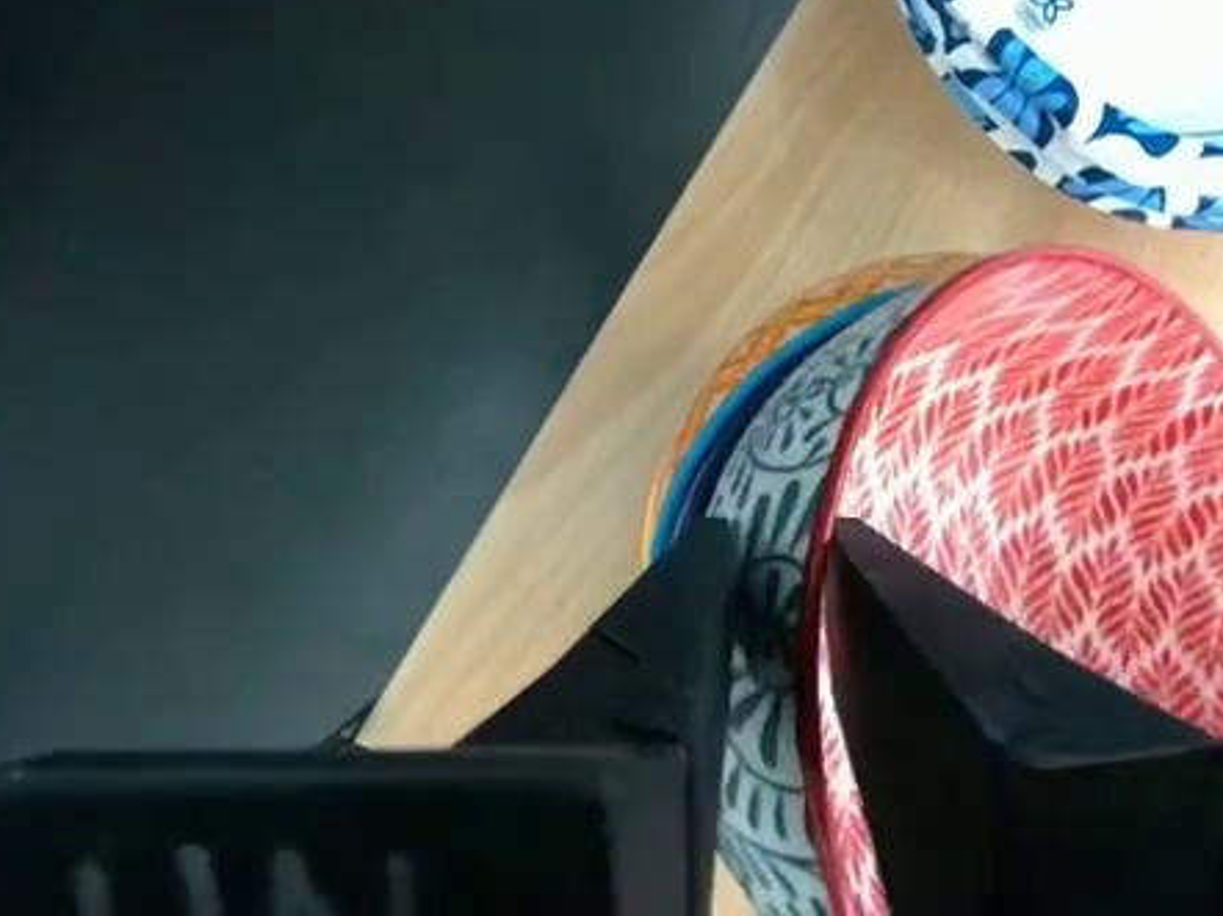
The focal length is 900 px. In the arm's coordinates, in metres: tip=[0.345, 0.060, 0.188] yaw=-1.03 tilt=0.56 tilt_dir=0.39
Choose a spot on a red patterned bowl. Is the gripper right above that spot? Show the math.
Red patterned bowl: pixel (1077, 505)
Where the gripper would land: (800, 570)
Gap right in the picture ≈ 0.057 m
Gap up in the picture ≈ 0.012 m
Picture right, in the arm's axes = (cos(yaw), sin(yaw)) = (cos(-1.03), sin(-1.03)) = (0.515, -0.857)
Picture up, in the arm's axes = (-sin(yaw), cos(yaw)) = (0.857, 0.515)
Move = gap right · picture right + gap up · picture up = 0.057 · (0.515, -0.857) + 0.012 · (0.857, 0.515) = (0.040, -0.043) m
Goal = tip + move = (0.345, 0.060) + (0.040, -0.043) = (0.385, 0.017) m
Distance to move = √(0.040² + (-0.043)²) = 0.059 m
Lined up (within 0.02 m)? 0.059 ≥ 0.02, so no
